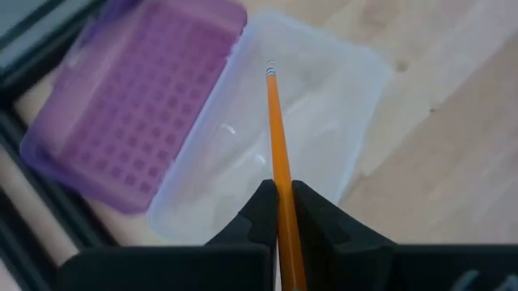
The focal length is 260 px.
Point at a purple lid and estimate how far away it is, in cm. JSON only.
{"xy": [142, 65], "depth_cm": 26.5}
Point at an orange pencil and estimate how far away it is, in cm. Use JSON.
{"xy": [292, 265], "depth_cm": 7.7}
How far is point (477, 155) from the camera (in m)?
0.24
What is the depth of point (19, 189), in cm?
24.0
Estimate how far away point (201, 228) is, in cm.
23.3
